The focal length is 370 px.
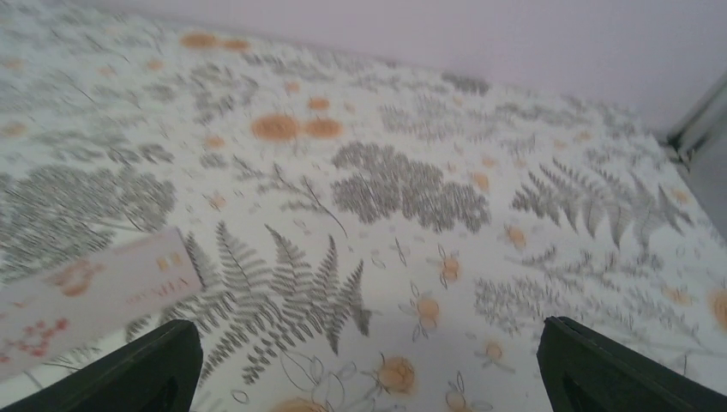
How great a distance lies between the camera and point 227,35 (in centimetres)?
42.0

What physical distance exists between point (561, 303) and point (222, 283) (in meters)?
0.208

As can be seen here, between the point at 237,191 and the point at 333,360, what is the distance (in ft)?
0.451

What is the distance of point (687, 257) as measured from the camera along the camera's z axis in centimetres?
27.2

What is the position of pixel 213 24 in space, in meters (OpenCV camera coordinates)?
(-0.177, -0.216, 0.426)

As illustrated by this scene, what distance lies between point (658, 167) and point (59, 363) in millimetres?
473

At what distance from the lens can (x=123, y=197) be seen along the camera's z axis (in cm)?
24.4

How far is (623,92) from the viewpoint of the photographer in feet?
1.348

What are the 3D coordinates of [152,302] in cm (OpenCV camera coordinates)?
(-11.5, 5.0, 19.8)

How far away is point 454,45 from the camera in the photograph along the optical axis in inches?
15.87

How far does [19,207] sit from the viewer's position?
22.9 cm

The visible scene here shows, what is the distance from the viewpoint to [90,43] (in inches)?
14.70

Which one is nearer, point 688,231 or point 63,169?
point 63,169

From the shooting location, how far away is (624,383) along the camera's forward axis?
0.217 ft

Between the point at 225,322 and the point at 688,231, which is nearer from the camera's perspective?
the point at 225,322

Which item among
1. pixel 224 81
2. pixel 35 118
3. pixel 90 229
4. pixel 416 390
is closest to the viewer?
pixel 416 390

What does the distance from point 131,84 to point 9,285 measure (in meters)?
0.209

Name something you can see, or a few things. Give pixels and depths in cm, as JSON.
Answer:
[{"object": "pale card", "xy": [87, 296], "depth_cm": 19.5}]
